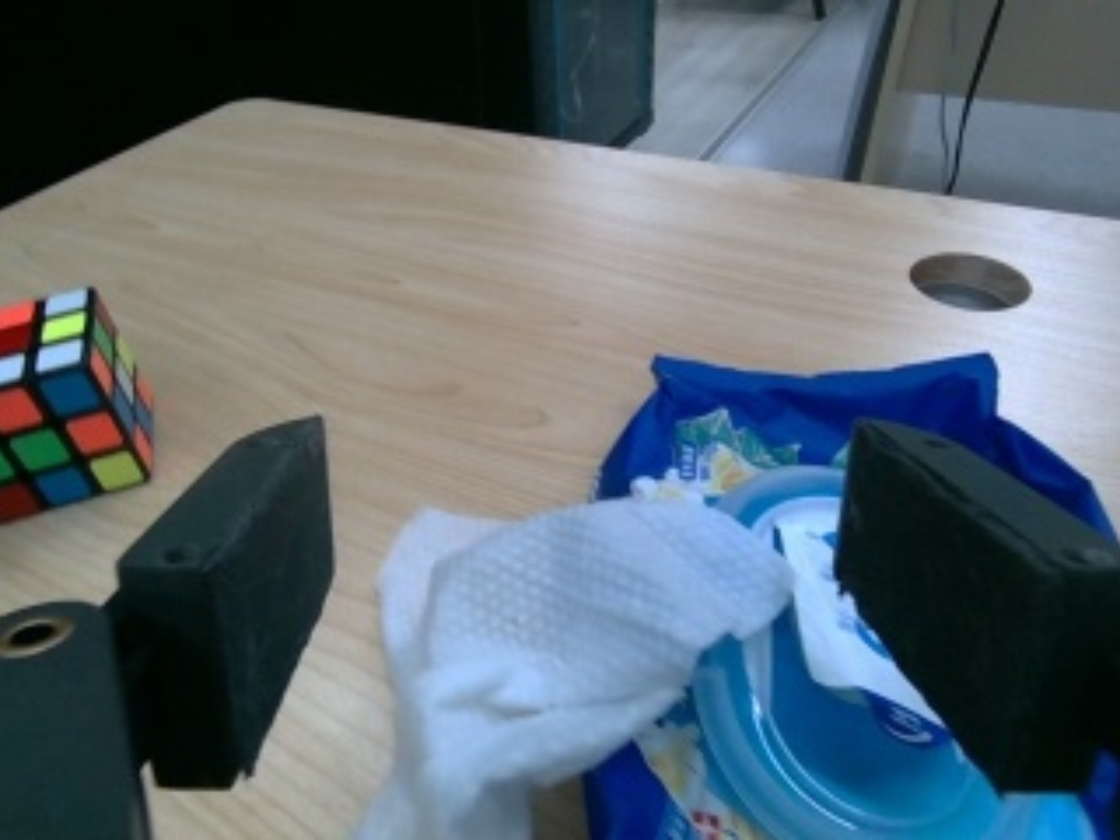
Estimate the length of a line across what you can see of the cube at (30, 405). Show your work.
Physical span ≈ 7.4 cm
Opposite edges: (3, 310), (59, 505)
Span in pixels = √((59 - 3)² + (505 - 310)²) = 203 px
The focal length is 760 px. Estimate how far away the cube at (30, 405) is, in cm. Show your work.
Depth = focal length × physical span / span in pixels = 760 × 7.4 / 203 = 27.7 cm
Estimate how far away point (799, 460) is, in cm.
24.2
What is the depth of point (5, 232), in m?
0.46
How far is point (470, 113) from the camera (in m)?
1.38
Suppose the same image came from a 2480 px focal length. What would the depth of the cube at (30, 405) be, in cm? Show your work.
Depth = focal length × physical span / span in pixels = 2480 × 7.4 / 203 = 90.4 cm
